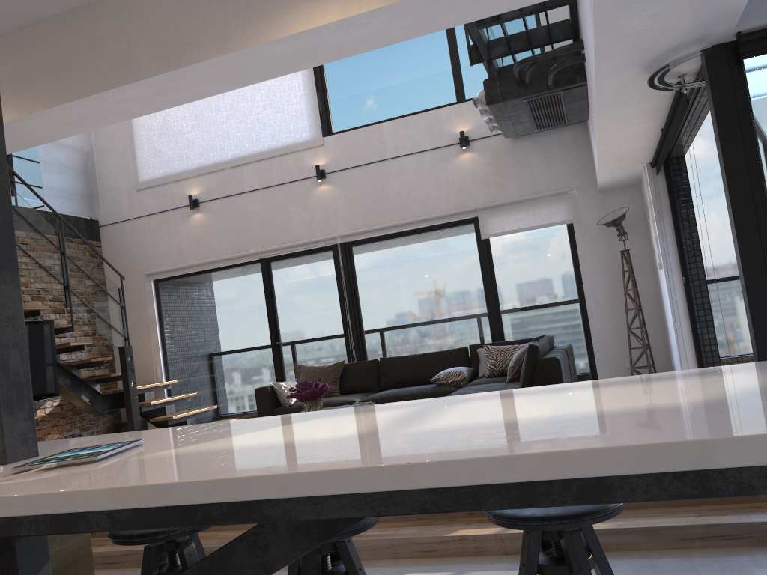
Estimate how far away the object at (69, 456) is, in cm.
146.6
